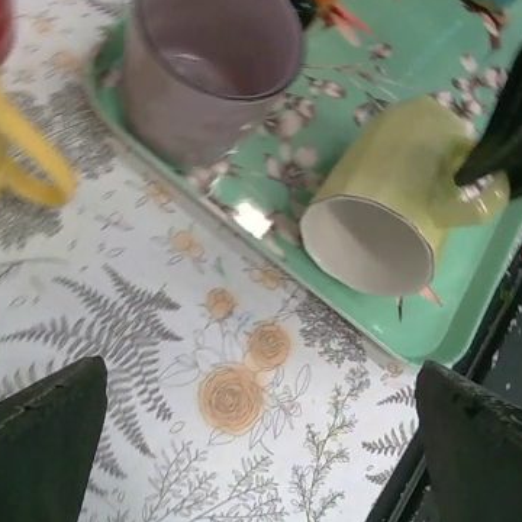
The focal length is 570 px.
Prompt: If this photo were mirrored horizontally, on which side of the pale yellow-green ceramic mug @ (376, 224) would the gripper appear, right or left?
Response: right

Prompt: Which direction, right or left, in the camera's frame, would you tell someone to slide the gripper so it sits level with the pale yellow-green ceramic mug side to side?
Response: right

